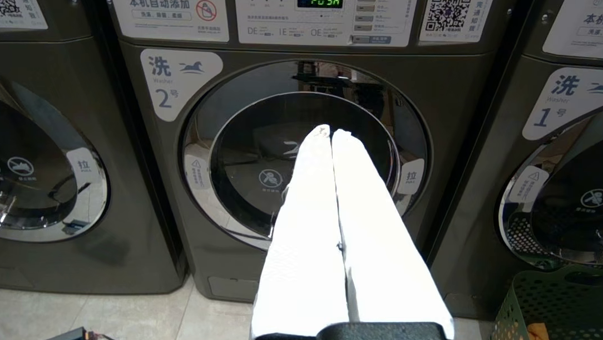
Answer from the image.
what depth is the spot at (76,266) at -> 108.6 centimetres
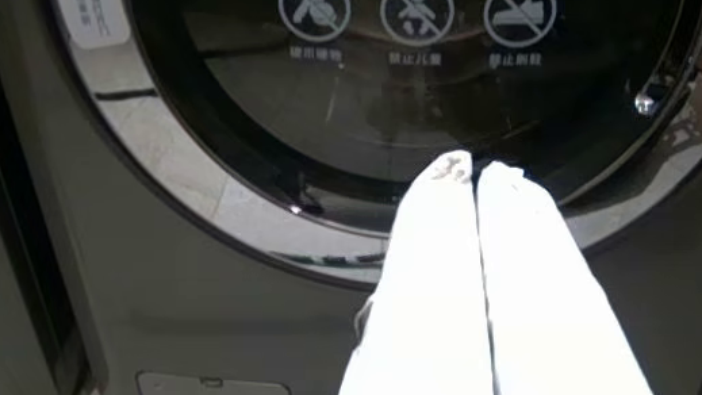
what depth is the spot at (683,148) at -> 70.0 centimetres
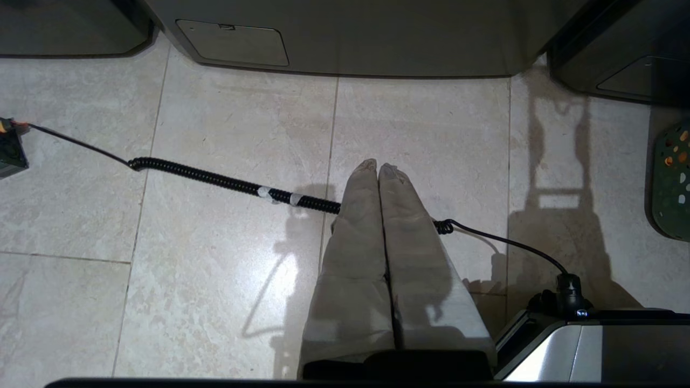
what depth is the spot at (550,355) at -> 37.9 centimetres
